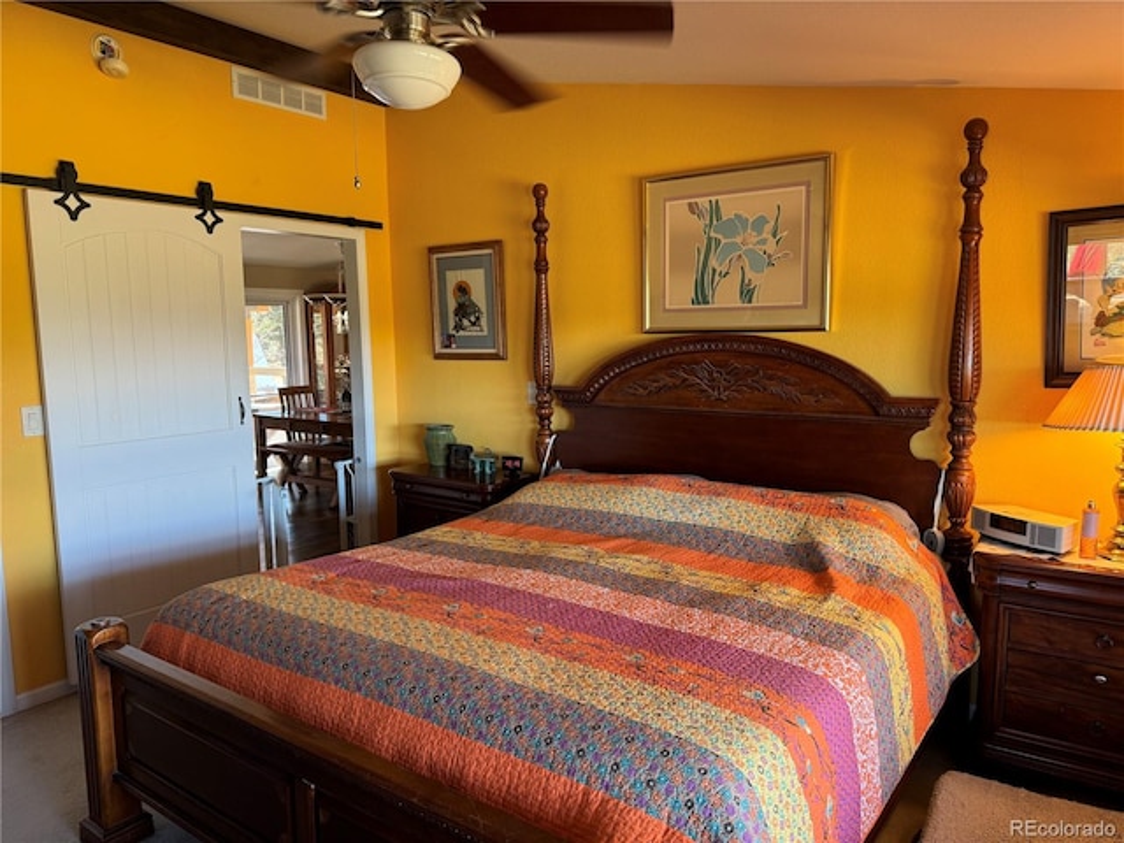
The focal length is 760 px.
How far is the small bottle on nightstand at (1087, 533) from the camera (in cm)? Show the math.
Edges: (1091, 500), (1087, 558)
Physical size ≈ 18.2 cm
Size in the image = sqrt((1091 - 1087)^2 + (558 - 500)^2) = 58 px
Depth = focal length * physical size / size in the image = 760 * 18.2 / 58 = 238.5 cm
